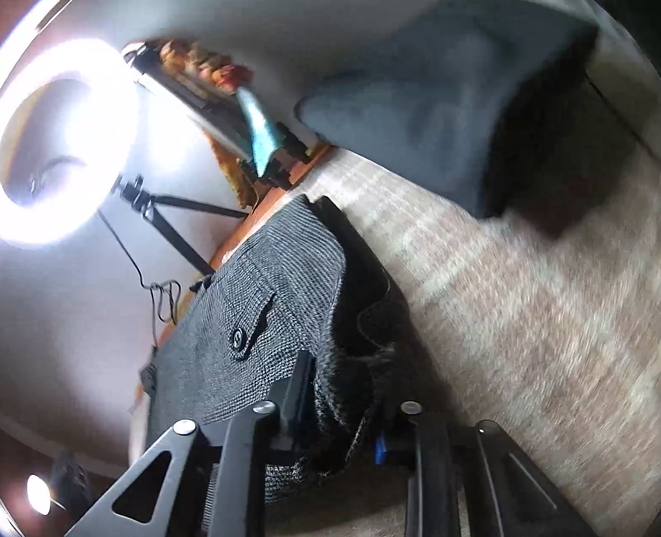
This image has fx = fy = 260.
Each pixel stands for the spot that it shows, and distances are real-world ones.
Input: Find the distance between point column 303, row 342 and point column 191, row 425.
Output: 79 millimeters.
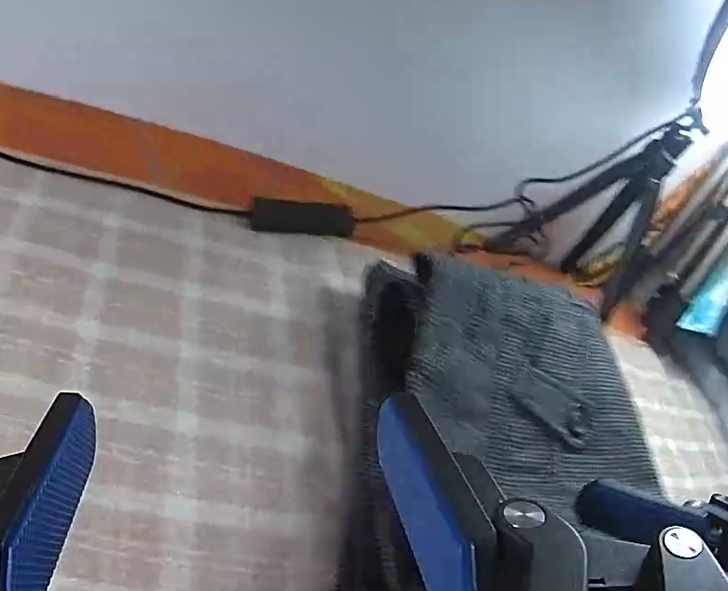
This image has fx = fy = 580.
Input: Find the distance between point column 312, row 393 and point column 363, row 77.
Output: 231 millimeters.
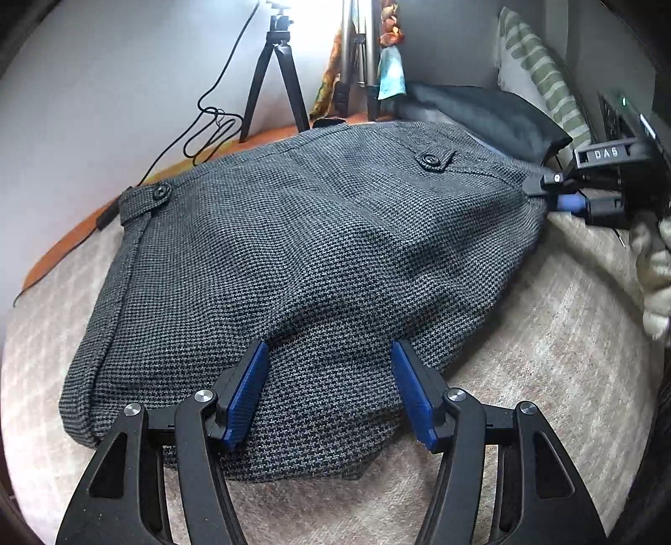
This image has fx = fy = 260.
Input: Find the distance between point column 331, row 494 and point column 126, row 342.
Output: 130 millimeters.
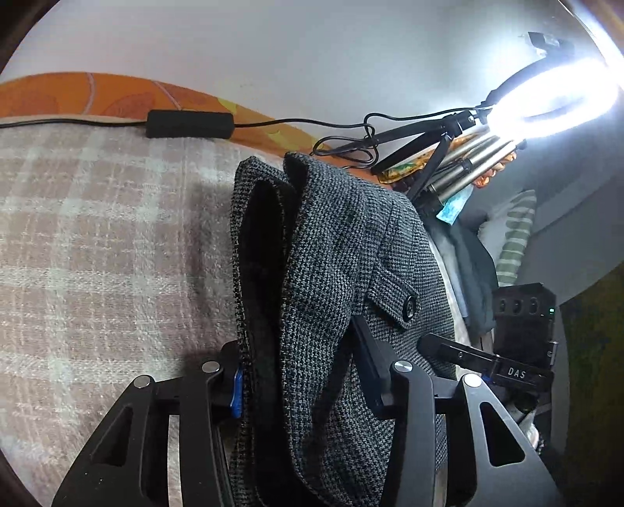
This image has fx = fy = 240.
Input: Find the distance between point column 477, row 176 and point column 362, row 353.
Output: 413 millimeters.
